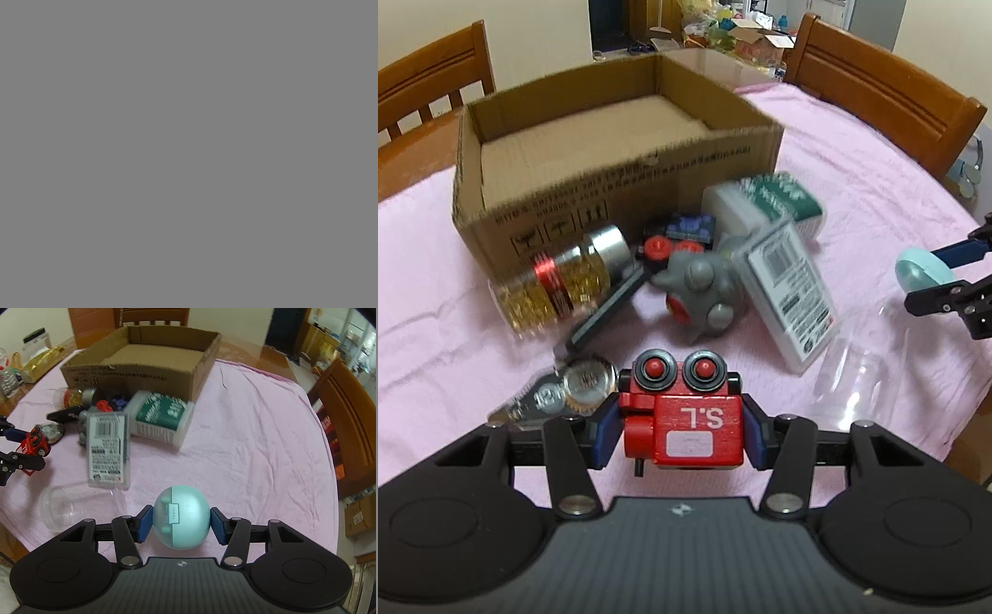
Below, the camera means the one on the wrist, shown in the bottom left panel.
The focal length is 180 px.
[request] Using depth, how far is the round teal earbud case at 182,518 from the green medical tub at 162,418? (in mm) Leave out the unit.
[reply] 122
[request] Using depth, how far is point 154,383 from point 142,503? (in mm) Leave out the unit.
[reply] 159
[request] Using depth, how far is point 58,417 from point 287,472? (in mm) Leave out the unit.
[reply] 349
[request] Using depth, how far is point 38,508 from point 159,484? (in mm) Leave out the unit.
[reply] 177
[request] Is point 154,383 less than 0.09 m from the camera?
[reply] no
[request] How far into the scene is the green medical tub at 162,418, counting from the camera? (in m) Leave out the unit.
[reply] 0.201
